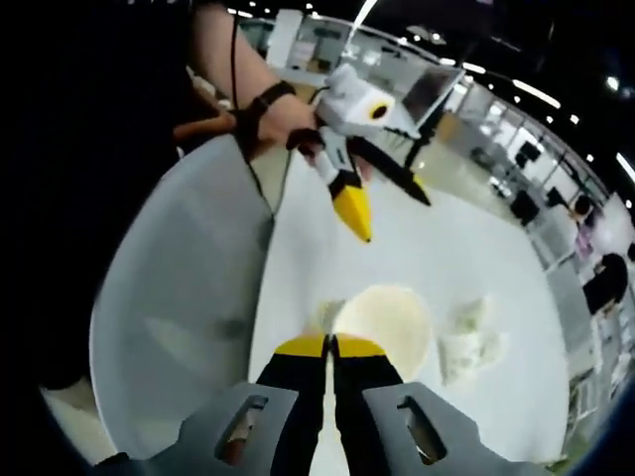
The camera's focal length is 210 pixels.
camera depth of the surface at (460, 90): 137.1 inches
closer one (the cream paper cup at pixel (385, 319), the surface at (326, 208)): The cream paper cup at pixel (385, 319)
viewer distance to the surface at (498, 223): 26.6 inches
